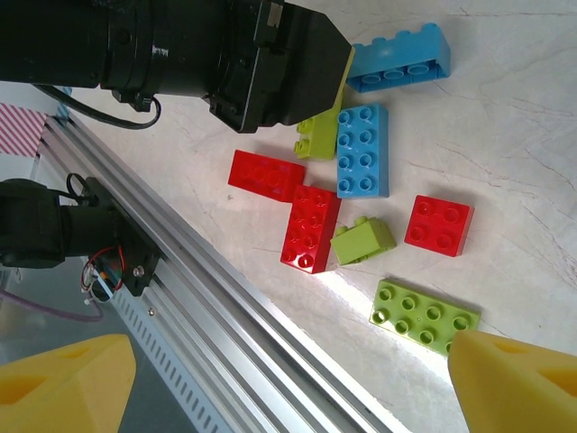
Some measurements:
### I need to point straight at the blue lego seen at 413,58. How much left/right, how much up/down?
Right: 3.0 inches, then up: 2.6 inches.

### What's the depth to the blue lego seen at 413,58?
8.4 inches.

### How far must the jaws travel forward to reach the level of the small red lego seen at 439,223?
4.9 inches.

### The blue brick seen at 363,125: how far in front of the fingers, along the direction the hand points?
7.1 inches.

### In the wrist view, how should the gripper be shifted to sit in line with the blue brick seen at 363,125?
Right: 2.1 inches, then up: 0.8 inches.

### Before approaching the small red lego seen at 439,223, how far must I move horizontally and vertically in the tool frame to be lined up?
Right: 3.6 inches, then down: 1.0 inches.

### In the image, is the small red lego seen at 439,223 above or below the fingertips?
Above.

